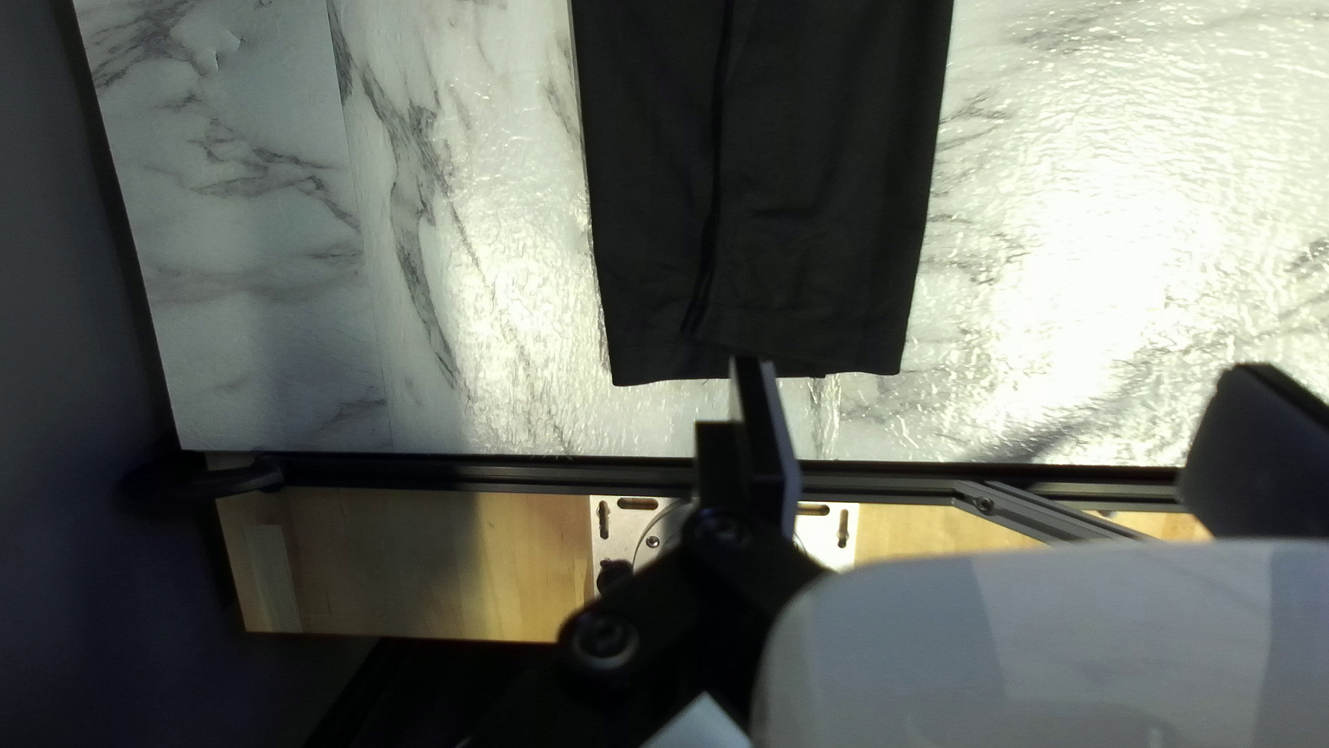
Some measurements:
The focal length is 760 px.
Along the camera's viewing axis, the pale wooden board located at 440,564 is 57.3 cm out.
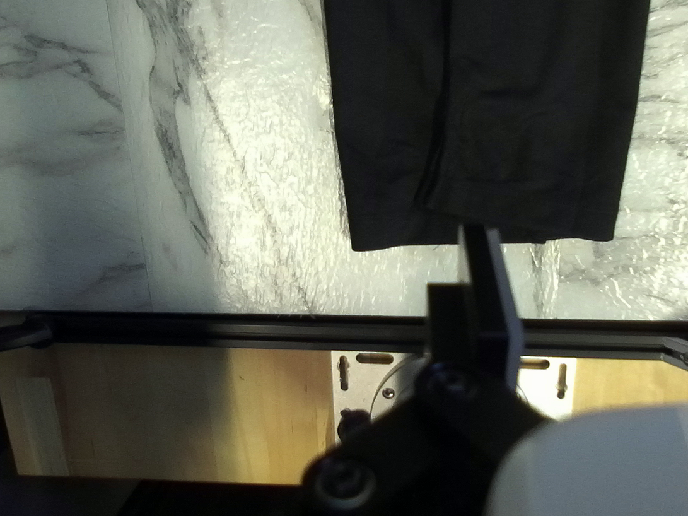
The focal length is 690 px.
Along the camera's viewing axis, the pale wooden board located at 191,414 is 57.4 cm out.
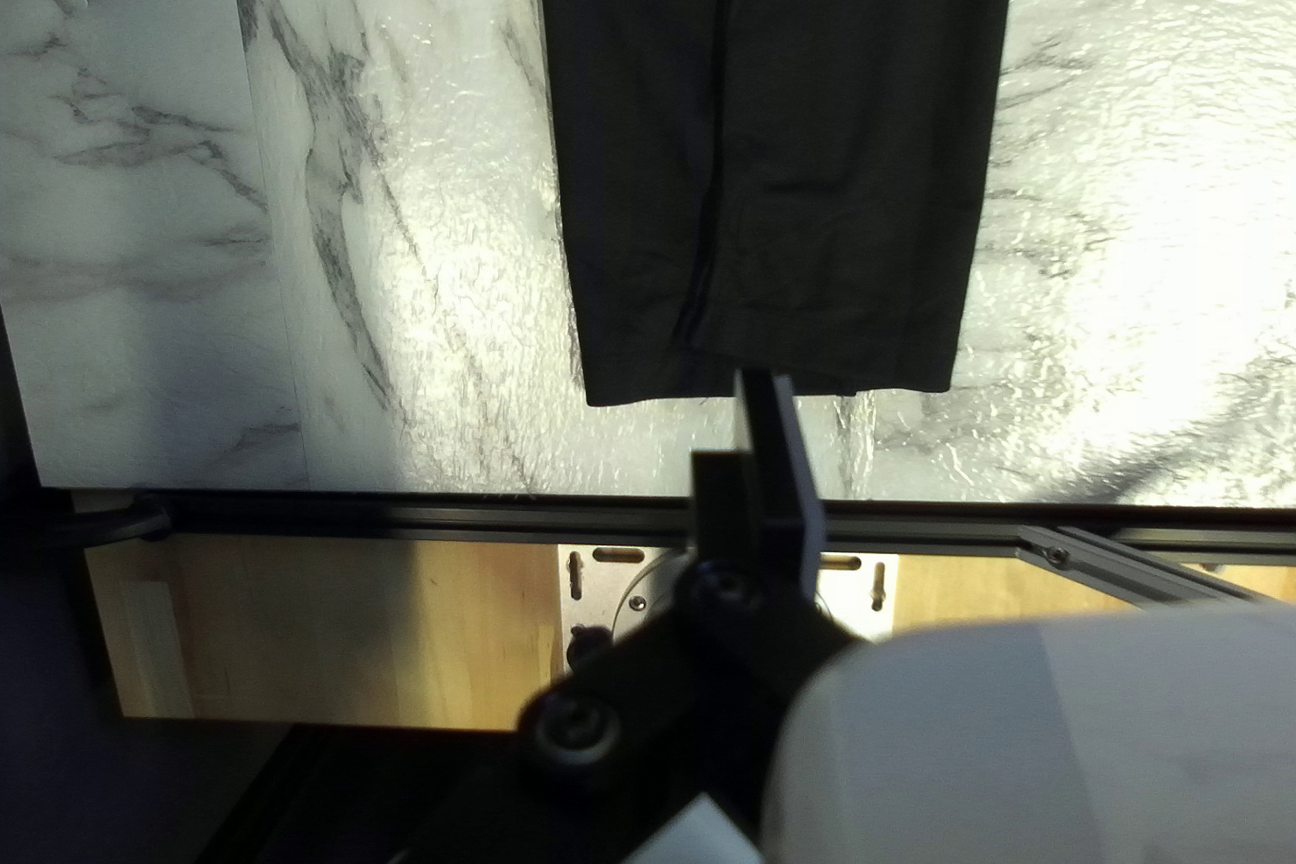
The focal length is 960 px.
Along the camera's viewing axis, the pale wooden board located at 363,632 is 57.4 cm out.
